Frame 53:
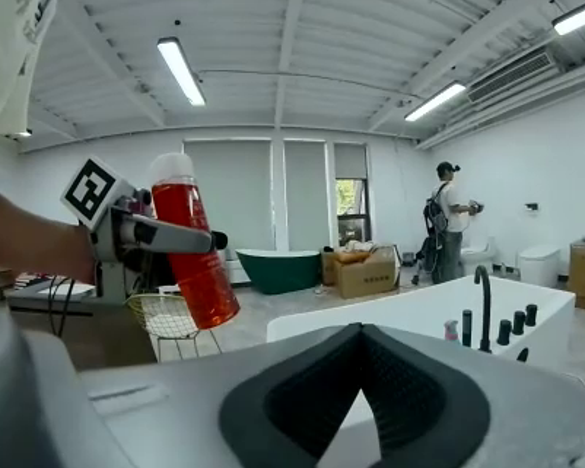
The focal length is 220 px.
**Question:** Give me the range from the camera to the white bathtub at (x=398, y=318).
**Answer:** It's roughly 1.03 meters from the lens.

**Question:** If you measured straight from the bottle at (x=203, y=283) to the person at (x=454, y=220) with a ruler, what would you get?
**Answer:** I'd say 2.46 meters.

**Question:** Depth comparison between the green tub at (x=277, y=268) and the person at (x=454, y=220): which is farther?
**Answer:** The green tub, by depth.

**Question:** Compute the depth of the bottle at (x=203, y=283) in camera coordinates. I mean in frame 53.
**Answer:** It's 0.24 meters away.

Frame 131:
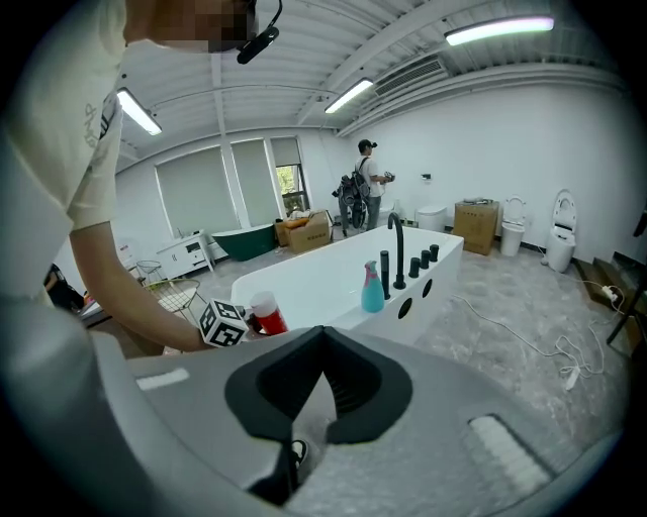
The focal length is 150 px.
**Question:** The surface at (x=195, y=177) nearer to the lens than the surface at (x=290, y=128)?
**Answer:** Yes.

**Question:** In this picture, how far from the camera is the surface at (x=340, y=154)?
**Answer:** It's about 3.58 meters away.

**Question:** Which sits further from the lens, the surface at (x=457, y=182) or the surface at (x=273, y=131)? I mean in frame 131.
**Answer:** The surface at (x=273, y=131) is more distant.

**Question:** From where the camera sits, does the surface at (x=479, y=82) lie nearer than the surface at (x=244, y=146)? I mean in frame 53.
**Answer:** Yes.

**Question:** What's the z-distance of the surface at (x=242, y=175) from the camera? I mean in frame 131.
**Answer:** Somewhere near 2.81 meters.

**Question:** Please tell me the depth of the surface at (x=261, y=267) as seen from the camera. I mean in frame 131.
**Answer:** Estimated at 2.37 meters.

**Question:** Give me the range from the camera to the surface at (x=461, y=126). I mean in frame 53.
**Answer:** About 2.47 meters from the camera.

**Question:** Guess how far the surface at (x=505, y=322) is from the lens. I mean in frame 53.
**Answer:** It's 0.45 meters away.

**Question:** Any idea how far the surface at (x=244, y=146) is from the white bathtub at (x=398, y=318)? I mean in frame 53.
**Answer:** approx 3.54 meters

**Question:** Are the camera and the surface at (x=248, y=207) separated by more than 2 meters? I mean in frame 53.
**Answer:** Yes.

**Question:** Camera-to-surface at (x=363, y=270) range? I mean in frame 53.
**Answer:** That's 2.57 meters.

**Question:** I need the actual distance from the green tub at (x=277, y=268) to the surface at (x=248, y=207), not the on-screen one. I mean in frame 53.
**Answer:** It's about 1.25 meters.

